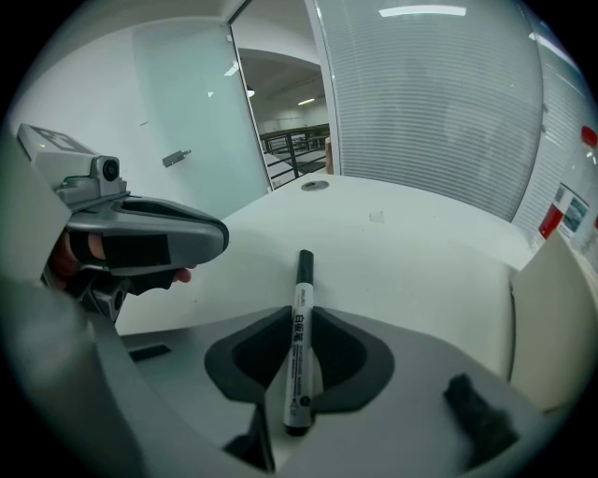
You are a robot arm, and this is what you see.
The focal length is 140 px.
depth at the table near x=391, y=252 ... 14.4 centimetres
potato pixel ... no potato visible
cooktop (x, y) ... not found
